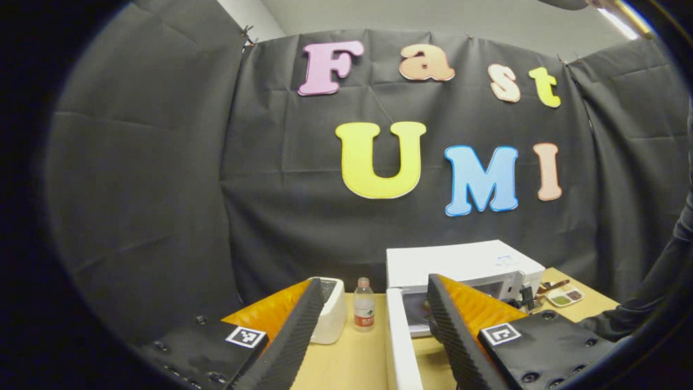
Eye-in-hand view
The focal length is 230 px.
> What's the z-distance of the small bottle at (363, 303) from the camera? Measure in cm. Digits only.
56.3
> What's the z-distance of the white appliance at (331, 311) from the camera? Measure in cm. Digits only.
51.2
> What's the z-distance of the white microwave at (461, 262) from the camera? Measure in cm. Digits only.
54.6
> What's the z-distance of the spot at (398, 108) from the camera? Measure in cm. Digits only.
82.9
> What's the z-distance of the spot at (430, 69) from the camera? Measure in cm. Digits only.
80.5
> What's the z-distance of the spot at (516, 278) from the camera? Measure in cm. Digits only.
42.8
